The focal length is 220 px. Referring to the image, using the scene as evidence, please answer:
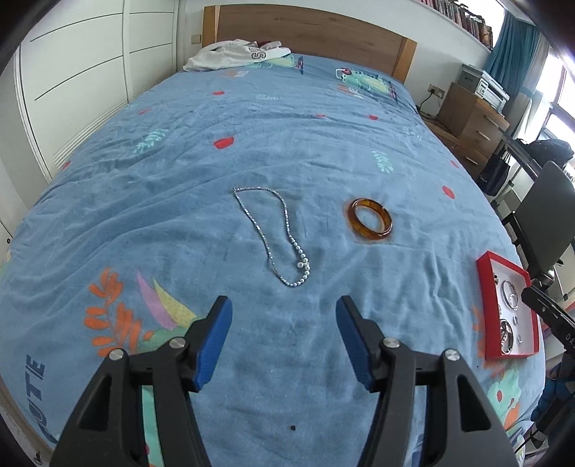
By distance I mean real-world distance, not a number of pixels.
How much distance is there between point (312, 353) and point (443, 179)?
57.7 centimetres

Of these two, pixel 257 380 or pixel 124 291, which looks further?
pixel 124 291

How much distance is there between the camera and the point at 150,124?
17.22 inches

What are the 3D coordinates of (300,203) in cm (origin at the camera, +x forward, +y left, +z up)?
(31.6, -2.3, 5.5)

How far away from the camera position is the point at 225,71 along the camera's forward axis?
83.5 centimetres

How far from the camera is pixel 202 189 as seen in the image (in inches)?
11.95

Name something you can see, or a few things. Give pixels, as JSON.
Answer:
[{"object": "amber bangle", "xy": [371, 222]}, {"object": "dark chair", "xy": [546, 215]}, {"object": "wooden headboard", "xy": [305, 27]}, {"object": "silver bead necklace", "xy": [276, 234]}, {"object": "red tray", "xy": [485, 308]}]

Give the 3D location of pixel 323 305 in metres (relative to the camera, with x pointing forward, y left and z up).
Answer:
(0.237, -0.044, -0.071)

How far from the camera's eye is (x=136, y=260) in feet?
0.753

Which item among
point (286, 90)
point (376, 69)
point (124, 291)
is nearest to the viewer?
point (124, 291)

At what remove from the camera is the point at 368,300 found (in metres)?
0.245

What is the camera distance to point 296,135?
44.2cm

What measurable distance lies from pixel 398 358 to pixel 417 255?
28.0 centimetres

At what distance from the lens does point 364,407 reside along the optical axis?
0.175m

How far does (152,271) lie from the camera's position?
227mm

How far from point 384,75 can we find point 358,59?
0.289 metres

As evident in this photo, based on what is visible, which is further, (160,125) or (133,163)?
(160,125)

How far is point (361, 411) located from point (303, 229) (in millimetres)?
236
